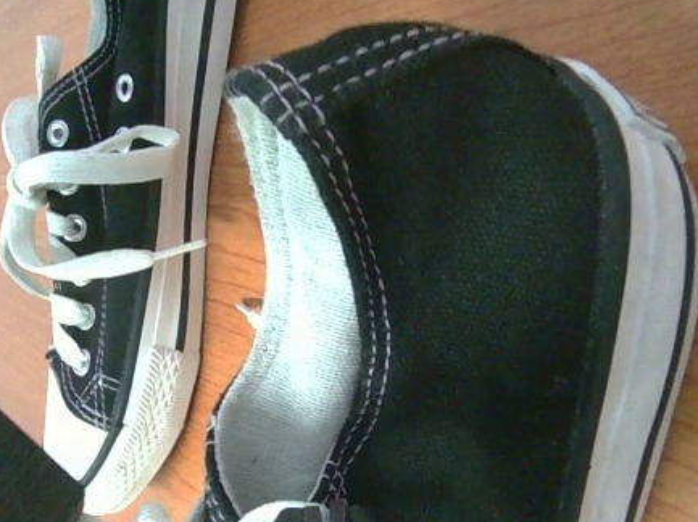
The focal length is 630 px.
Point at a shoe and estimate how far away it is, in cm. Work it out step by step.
Location: (110, 145)
Edge pixels: (7, 204), (203, 225)
Size in the image = √((203 − 7)² + (225 − 204)²) = 197 px
Real size ≈ 7.0 cm
Depth = focal length × real size / size in the image = 630 × 7.0 / 197 = 22.4 cm
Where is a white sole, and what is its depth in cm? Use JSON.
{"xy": [655, 332], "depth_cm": 9.6}
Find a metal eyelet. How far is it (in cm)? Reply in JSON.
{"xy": [124, 86], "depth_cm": 21.6}
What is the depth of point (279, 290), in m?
0.117
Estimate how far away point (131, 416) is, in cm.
23.2
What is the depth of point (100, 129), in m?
0.229
